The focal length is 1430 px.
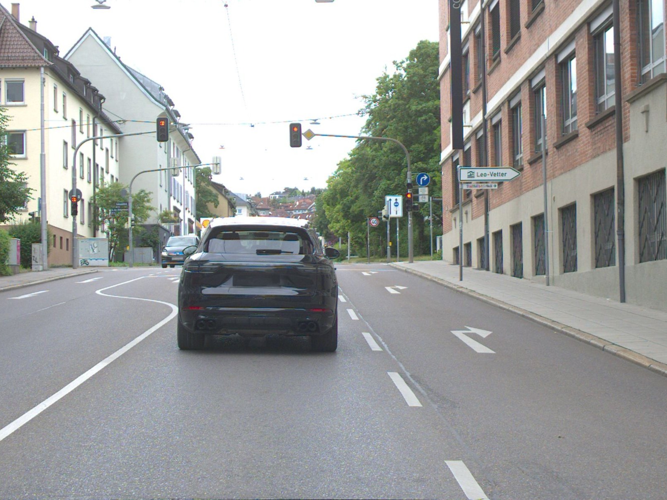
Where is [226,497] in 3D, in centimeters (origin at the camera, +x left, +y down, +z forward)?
(62, 141, 820)

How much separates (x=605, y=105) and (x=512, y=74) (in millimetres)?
13812

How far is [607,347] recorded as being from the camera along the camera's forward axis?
19.8 meters

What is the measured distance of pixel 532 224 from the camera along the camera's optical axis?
4050cm

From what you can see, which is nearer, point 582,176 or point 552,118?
point 582,176

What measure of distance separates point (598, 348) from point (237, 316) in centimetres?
600

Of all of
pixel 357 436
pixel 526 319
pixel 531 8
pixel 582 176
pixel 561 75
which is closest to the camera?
pixel 357 436

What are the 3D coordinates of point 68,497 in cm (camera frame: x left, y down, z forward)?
(151, 141, 816)

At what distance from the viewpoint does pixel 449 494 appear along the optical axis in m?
8.34

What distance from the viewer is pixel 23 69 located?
260 feet

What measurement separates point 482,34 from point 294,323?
36337mm

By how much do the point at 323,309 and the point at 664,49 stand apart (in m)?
12.8

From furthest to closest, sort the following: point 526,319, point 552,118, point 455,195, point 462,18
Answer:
point 455,195 → point 462,18 → point 552,118 → point 526,319

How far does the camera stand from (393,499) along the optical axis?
27.0 feet

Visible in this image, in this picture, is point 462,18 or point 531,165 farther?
point 462,18

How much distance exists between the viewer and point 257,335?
16.7m

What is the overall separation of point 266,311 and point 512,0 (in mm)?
29091

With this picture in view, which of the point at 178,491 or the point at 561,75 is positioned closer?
the point at 178,491

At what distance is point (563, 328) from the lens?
2314 cm

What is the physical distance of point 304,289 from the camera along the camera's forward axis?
1655cm

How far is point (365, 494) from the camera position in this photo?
838cm

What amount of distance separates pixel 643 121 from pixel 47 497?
67.8 feet

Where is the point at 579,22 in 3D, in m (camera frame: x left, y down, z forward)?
(-5.71, -5.24, 33.25)
